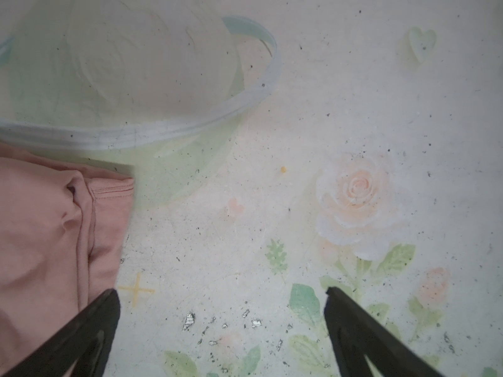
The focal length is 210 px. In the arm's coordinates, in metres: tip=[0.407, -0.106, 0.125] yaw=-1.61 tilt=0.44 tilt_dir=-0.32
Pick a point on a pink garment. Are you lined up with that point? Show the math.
Pink garment: at (28, 217)
Spot straight below the gripper: (206, 232)
Error right in the picture ≈ -0.133 m
Error up in the picture ≈ 0.024 m
Picture right, in the arm's axes = (cos(yaw), sin(yaw)) = (cos(-1.61), sin(-1.61)) = (-0.039, -0.999)
Picture up, in the arm's axes = (-sin(yaw), cos(yaw)) = (0.999, -0.039)
Move = error right × picture right + error up × picture up = -0.133 × (-0.039, -0.999) + 0.024 × (0.999, -0.039) = (0.029, 0.132) m
Target = tip + move = (0.407, -0.106) + (0.029, 0.132) = (0.436, 0.026) m
Length of the move = √(0.029² + 0.132²) = 0.135 m
Lined up (within 0.02 m)? 0.135 ≥ 0.02, so no
